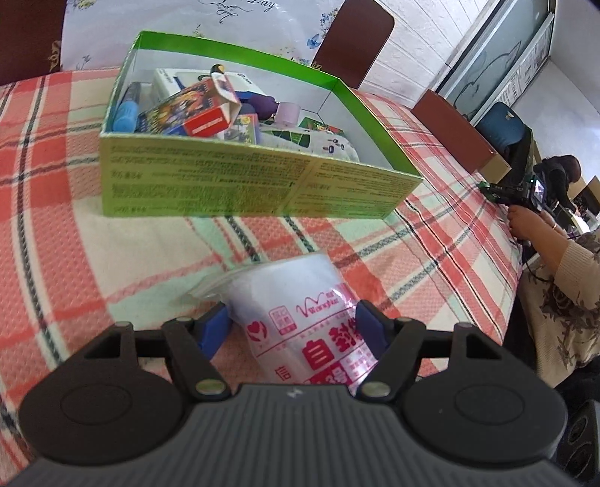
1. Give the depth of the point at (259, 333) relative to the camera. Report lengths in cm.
About 12.8 cm.
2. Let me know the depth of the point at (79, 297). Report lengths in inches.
About 4.7 in.
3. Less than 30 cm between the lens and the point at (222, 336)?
Yes.
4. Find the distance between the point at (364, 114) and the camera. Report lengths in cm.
About 31.7 cm.
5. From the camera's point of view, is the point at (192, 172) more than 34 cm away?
No.
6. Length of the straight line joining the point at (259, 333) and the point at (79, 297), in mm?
About 101 mm.
